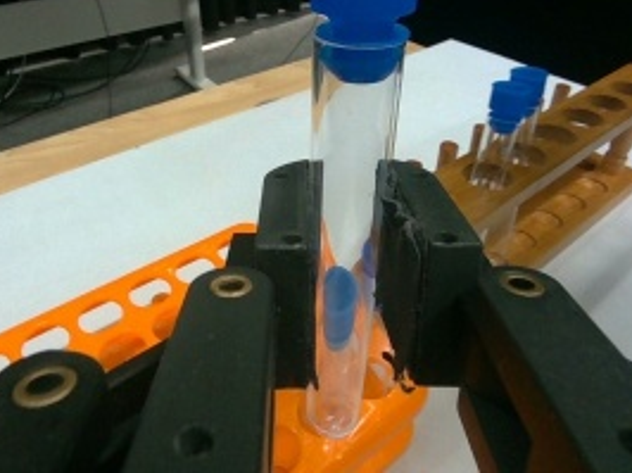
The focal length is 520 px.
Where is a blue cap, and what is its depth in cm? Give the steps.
Location: (509, 98)
Edge pixels: (509, 82), (509, 131)
Size in pixels = 131 - 82 = 49 px
Actual size ~ 2.1 cm
Depth = focal length * actual size / size in pixels = 520 * 2.1 / 49 = 22.3 cm
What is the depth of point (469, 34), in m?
1.229
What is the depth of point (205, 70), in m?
2.033
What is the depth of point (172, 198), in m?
0.358
